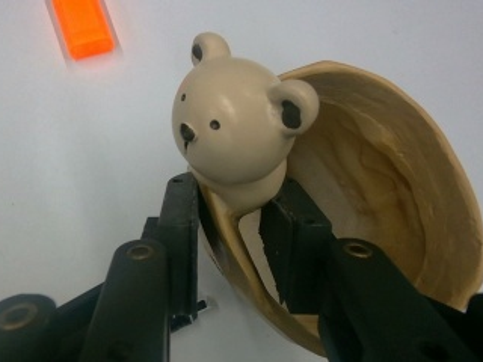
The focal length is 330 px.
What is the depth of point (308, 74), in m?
0.080
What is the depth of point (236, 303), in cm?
15.2
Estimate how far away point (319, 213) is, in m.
0.081
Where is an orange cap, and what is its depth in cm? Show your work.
Position in the image: (80, 17)
Endpoints: (63, 31), (104, 18)
Span in pixels = sqrt((104 - 63)**2 + (31 - 18)**2) = 43 px
Physical span ~ 2.2 cm
Distance from the camera = focal length * physical span / span in pixels = 330 * 2.2 / 43 = 16.9 cm
